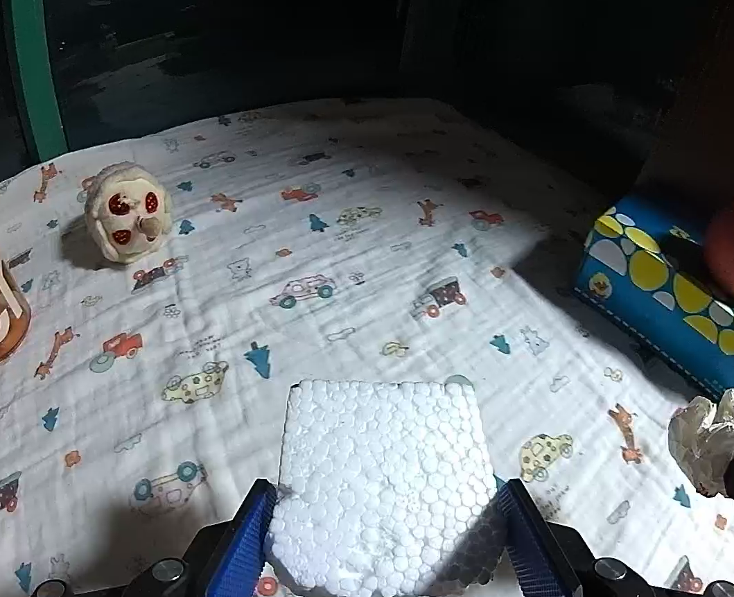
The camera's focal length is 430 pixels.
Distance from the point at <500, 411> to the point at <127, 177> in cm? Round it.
Approx. 35 cm
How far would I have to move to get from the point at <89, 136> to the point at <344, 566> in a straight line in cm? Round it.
Approx. 58 cm
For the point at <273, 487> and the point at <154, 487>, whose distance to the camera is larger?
The point at <154, 487>
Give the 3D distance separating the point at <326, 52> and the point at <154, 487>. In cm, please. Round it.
Approx. 65 cm
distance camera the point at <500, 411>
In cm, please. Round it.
Approx. 27 cm
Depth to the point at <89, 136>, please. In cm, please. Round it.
Approx. 45 cm
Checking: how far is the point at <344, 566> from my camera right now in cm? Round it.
Approx. 9 cm
